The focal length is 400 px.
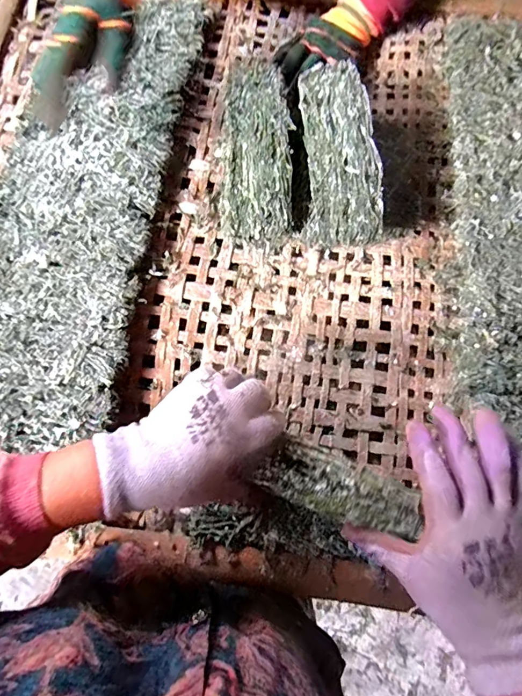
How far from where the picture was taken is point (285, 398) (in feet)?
1.40

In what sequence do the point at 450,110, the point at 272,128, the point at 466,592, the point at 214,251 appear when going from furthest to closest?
the point at 450,110 → the point at 214,251 → the point at 272,128 → the point at 466,592

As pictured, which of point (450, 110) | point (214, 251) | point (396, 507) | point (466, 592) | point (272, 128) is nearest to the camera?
point (466, 592)

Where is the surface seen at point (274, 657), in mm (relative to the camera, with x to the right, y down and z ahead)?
(9, 208, 269)

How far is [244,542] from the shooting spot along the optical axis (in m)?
0.38

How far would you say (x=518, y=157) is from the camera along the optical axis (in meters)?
0.48

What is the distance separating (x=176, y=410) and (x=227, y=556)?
0.17m

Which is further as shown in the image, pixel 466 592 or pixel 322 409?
pixel 322 409

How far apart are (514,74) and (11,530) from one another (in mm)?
722

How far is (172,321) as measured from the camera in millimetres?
435

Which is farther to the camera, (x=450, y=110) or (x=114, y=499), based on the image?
(x=450, y=110)

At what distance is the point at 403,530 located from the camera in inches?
12.28

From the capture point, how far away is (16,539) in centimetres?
25.4

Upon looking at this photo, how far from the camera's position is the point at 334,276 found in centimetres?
45.9

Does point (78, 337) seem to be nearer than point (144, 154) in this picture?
Yes

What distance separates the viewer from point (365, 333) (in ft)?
1.45

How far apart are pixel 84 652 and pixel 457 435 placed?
0.27 metres

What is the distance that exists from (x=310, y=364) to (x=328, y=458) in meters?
0.13

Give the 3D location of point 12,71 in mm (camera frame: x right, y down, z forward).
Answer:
(-357, -397, 575)

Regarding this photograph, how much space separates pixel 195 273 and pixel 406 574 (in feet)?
1.14

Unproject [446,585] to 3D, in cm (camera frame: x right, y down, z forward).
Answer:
(12.6, 16.1, 27.1)

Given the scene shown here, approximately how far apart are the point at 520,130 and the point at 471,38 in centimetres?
15.0

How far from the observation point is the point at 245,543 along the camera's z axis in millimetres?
380
